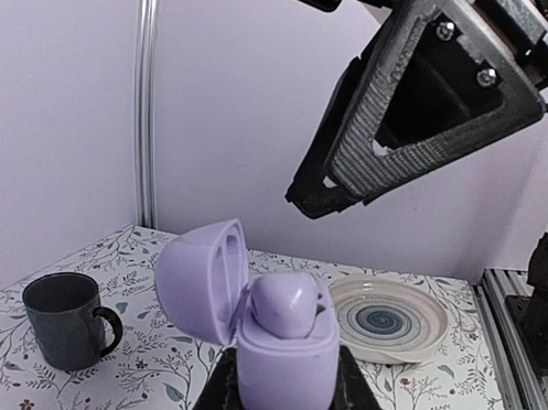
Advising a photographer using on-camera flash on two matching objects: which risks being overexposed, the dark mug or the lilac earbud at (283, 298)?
the lilac earbud
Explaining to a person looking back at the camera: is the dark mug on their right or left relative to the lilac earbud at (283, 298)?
right
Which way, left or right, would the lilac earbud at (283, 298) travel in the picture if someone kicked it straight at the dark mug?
left
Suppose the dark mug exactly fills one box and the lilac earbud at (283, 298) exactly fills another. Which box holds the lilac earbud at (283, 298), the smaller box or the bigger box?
the smaller box
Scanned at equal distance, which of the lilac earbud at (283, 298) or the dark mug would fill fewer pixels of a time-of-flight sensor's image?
the lilac earbud
